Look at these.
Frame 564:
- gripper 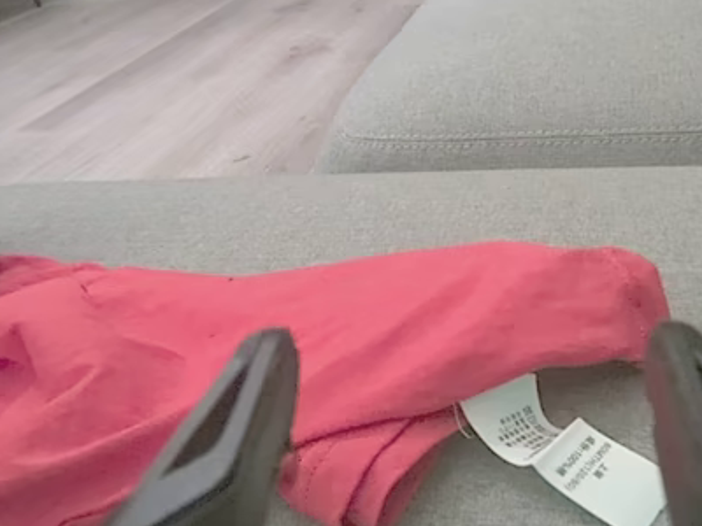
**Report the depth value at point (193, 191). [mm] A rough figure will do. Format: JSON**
{"value_mm": 474}

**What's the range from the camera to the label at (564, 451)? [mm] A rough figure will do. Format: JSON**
{"value_mm": 233}

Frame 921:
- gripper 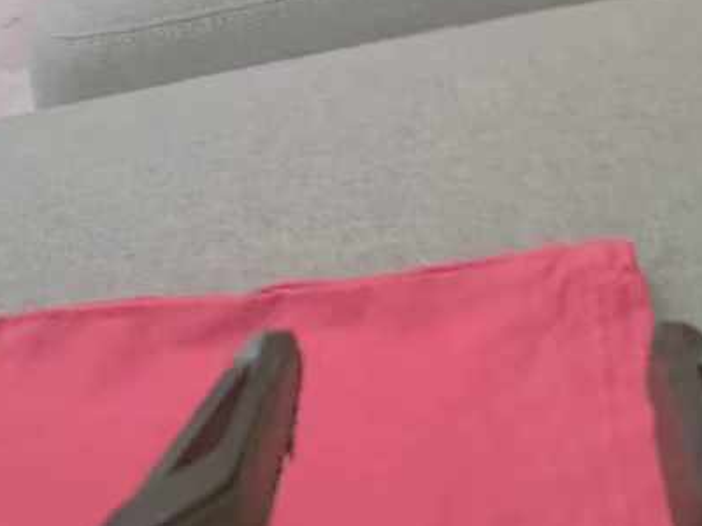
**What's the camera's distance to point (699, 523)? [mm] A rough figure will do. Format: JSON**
{"value_mm": 80}

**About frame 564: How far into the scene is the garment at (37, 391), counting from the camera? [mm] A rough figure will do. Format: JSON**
{"value_mm": 275}

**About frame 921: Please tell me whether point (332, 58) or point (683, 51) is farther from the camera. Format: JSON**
{"value": "point (332, 58)"}

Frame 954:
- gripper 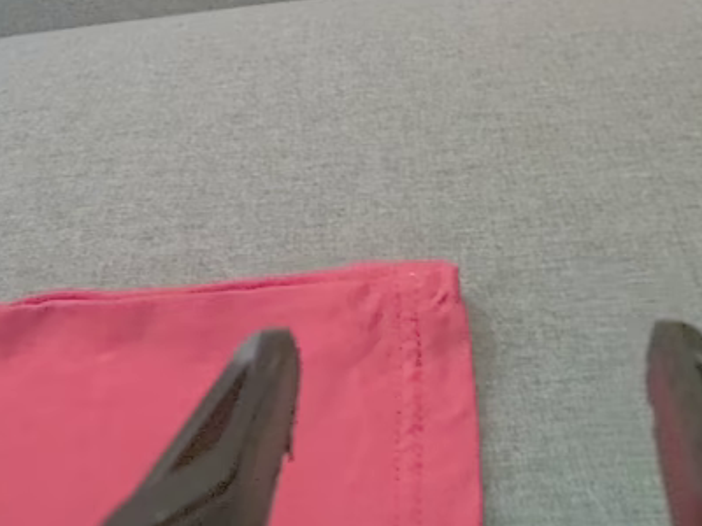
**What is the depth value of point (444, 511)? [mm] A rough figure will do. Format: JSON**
{"value_mm": 174}

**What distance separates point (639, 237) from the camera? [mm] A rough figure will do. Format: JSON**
{"value_mm": 219}

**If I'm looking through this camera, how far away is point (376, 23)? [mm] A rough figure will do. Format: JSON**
{"value_mm": 323}

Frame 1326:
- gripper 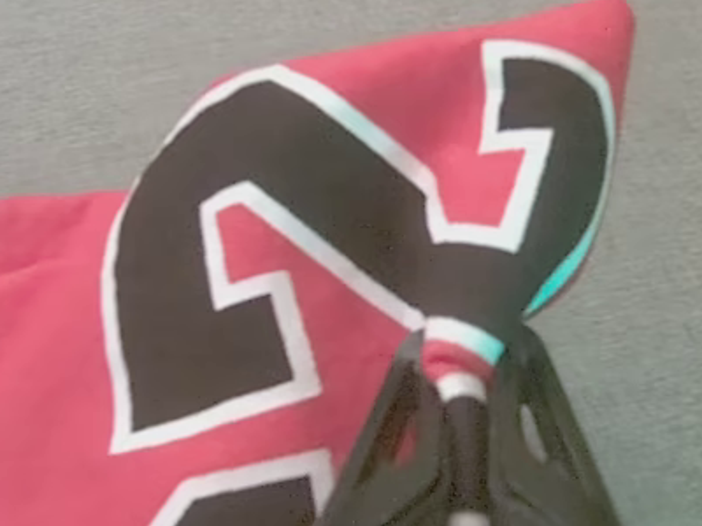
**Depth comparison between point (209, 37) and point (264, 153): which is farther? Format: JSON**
{"value": "point (209, 37)"}

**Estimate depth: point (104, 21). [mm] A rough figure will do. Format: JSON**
{"value_mm": 293}

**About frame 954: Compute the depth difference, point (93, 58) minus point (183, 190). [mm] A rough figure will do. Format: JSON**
{"value_mm": 78}

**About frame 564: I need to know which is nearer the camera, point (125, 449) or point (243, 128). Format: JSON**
{"value": "point (125, 449)"}

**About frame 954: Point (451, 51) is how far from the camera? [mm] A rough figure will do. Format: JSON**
{"value_mm": 298}

